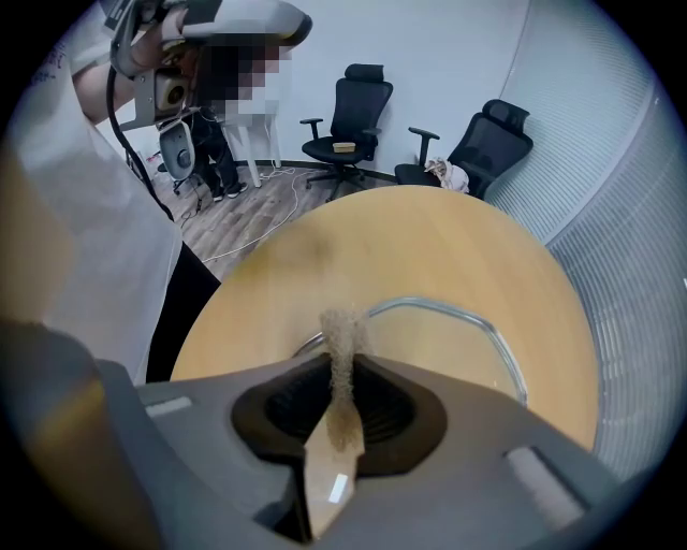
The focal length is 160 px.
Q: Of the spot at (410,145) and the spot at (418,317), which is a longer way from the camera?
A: spot at (410,145)
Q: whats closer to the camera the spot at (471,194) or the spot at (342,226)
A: spot at (342,226)
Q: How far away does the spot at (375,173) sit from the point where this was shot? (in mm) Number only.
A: 1648
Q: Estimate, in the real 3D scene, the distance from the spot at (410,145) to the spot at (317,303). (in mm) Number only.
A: 1866
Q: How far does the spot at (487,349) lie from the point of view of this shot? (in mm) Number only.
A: 149
